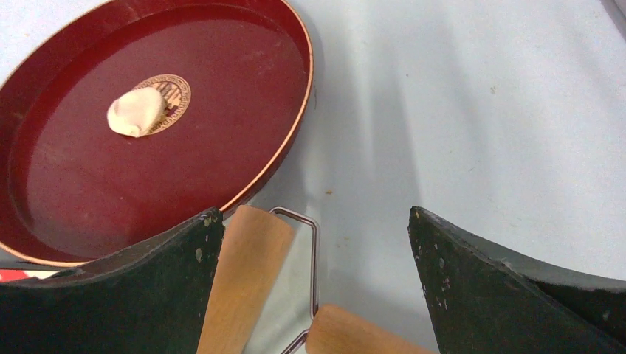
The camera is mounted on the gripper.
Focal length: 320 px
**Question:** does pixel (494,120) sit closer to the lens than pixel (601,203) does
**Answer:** no

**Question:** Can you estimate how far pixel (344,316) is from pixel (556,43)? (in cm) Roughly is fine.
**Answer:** ~27 centimeters

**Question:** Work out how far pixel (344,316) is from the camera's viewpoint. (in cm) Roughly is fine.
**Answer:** ~17 centimeters

